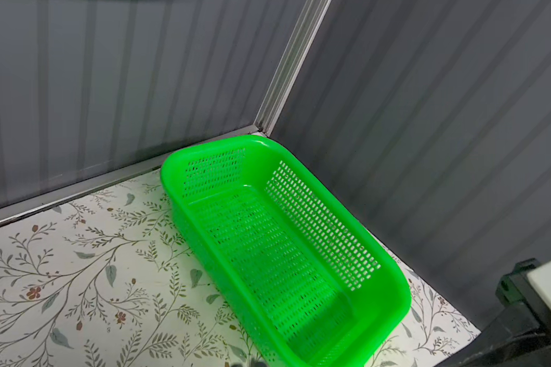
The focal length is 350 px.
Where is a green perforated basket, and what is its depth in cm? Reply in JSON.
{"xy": [313, 285], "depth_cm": 58.5}
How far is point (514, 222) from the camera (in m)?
0.625
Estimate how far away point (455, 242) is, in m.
0.700
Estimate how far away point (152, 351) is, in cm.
43.1
